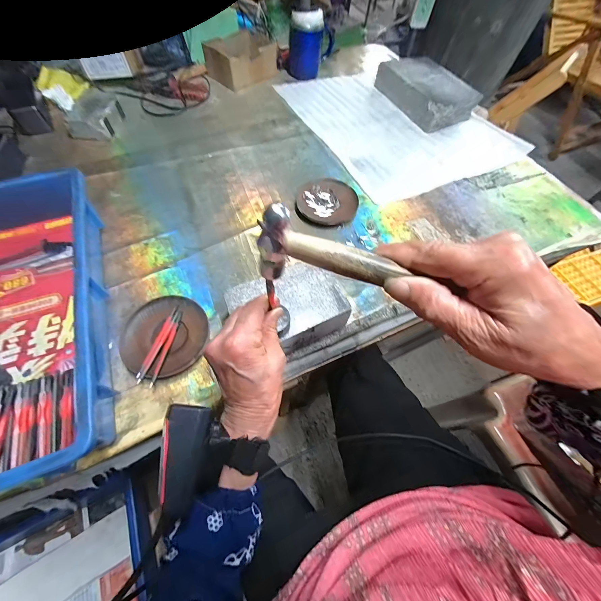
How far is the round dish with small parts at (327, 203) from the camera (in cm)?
51.0
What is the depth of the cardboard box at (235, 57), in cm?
69.9
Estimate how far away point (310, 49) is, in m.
0.678
